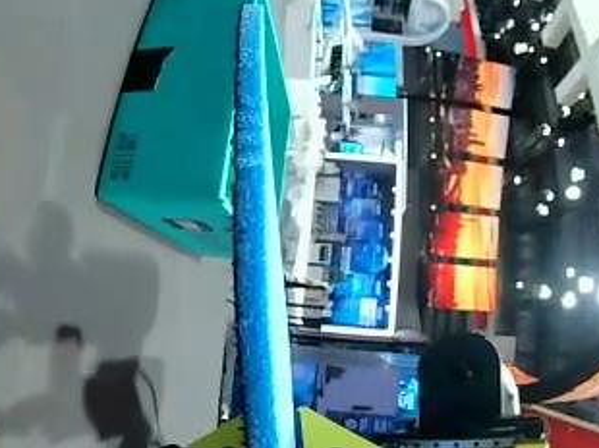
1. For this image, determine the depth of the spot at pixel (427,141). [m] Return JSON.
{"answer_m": 6.61}
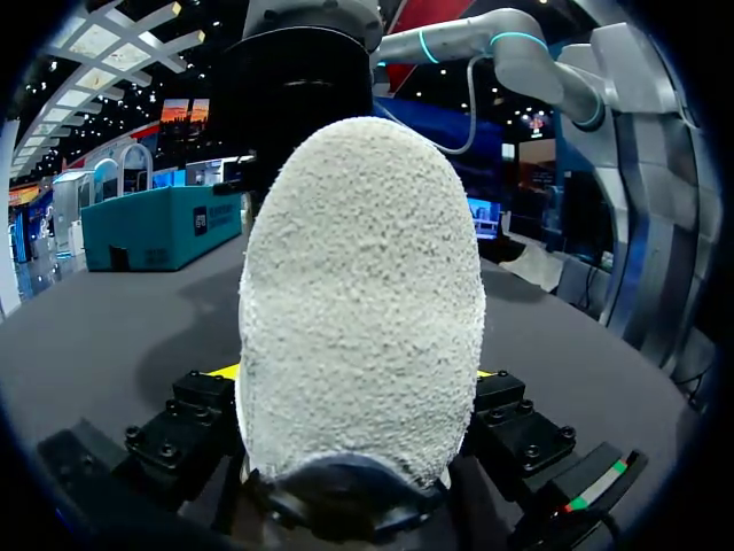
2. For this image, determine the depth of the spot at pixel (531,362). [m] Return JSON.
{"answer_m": 0.16}
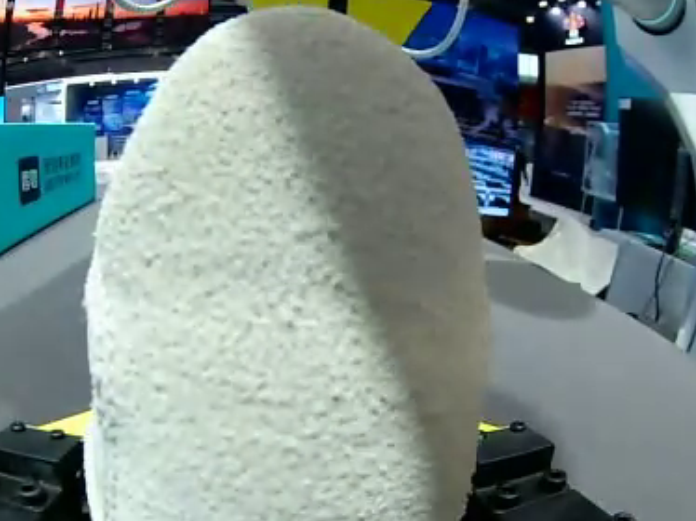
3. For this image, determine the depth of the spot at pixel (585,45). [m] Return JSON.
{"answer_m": 3.64}
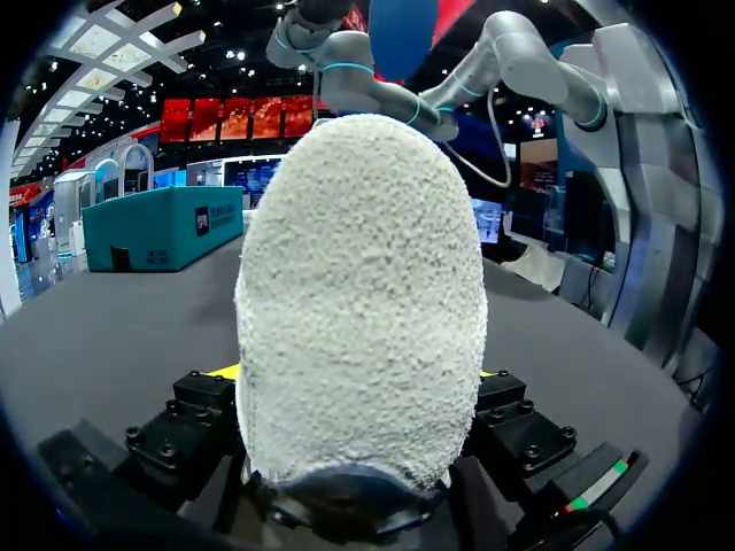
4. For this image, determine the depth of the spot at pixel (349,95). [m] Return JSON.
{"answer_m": 0.36}
